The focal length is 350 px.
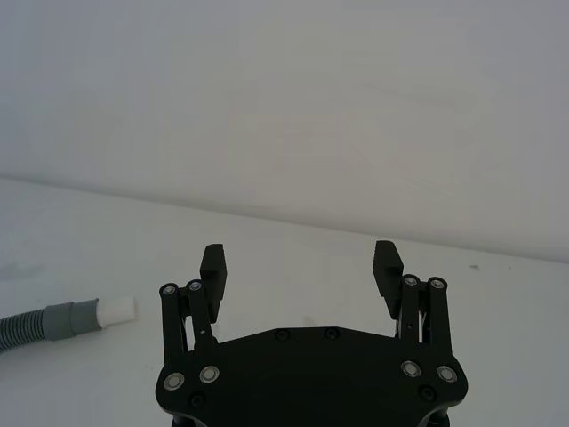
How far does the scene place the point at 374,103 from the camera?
337mm

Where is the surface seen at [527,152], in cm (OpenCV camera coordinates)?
(23.3, -5.9, 33.4)

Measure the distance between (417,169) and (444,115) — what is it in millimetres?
60

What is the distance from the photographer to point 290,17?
31.2cm

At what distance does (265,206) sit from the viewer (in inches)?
16.85

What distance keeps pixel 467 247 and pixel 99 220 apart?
0.43 metres

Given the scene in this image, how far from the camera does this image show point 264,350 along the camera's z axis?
110 mm

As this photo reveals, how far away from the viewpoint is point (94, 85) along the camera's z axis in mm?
387

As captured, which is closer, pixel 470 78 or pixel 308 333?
pixel 308 333

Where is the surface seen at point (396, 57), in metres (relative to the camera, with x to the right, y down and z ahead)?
(0.099, -0.140, 0.312)

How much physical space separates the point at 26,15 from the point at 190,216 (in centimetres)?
26.5

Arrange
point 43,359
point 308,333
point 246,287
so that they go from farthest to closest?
point 246,287 → point 43,359 → point 308,333

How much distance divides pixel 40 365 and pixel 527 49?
45.8 centimetres

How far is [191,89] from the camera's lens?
366 millimetres

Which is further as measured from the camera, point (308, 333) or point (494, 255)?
point (494, 255)

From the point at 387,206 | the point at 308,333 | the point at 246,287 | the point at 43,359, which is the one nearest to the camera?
the point at 308,333

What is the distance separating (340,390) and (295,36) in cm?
30.8

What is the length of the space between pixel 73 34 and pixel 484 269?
0.49 meters

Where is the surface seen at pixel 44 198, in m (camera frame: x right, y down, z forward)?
(-0.303, -0.018, 0.434)

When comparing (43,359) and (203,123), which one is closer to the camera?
(43,359)

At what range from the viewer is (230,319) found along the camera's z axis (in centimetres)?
29.3

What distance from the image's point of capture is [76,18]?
35.2cm

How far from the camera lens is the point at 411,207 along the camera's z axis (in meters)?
0.39
